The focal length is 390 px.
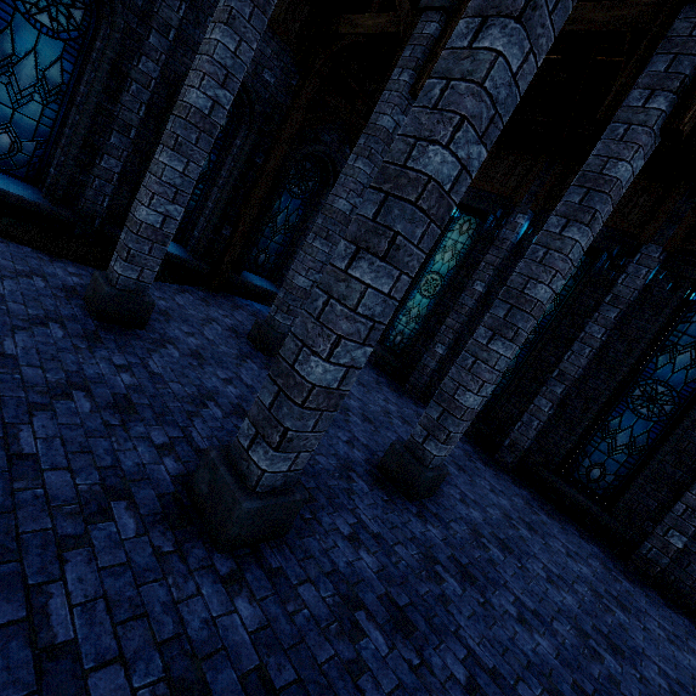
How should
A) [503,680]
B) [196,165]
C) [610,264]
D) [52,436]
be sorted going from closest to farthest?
1. [52,436]
2. [503,680]
3. [196,165]
4. [610,264]

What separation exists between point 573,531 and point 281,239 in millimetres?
10218

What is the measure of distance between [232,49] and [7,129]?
5.01 meters

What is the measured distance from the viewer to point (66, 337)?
463cm

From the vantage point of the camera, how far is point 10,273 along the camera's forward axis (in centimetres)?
532

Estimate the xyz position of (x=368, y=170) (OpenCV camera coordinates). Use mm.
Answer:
(382, -3308, 7220)

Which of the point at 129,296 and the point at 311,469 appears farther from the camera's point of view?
the point at 129,296

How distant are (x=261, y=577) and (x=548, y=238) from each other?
490 cm

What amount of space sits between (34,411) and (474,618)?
457 cm

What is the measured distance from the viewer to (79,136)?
6965 millimetres

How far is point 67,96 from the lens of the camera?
7088 millimetres

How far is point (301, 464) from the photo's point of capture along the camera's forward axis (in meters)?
3.26

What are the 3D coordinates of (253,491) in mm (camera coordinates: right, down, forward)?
(-750, 1131, 3067)

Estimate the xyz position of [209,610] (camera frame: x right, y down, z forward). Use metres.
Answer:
(-0.92, 1.75, 2.59)

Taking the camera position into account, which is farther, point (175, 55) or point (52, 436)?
point (175, 55)

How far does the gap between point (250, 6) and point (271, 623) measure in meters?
6.55

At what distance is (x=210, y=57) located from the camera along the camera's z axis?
15.8ft

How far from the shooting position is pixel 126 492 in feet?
10.1

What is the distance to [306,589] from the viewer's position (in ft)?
10.4

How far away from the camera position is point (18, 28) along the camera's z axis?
630 cm

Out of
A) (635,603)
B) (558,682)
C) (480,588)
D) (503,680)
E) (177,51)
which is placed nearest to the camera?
(503,680)

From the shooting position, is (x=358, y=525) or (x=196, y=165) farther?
(x=196, y=165)

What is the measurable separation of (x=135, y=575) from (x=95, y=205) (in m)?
7.85
